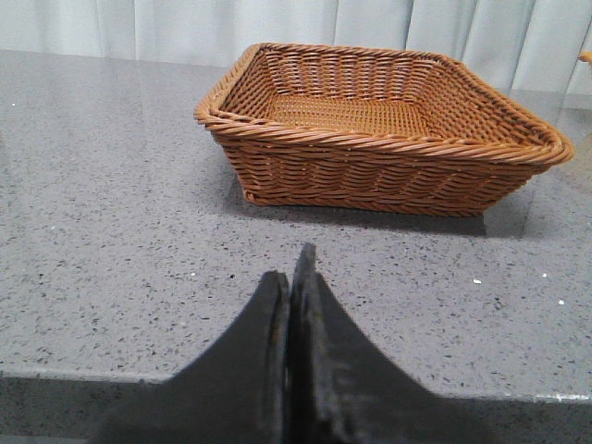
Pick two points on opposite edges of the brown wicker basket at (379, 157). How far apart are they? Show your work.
Real span ≈ 23.4 cm
Edge pixels: (196, 119), (570, 141)
Apparent span = √((570 - 196)² + (141 - 119)²) = 375 px
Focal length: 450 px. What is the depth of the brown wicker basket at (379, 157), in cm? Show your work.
Depth = focal length · real span / apparent span = 450 · 23.4 / 375 = 28.1 cm
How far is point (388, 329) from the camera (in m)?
0.219
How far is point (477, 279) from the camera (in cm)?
26.0
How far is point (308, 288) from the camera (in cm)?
10.4
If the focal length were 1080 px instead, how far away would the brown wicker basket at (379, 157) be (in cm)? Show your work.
Depth = focal length · real span / apparent span = 1080 · 23.4 / 375 = 67.4 cm
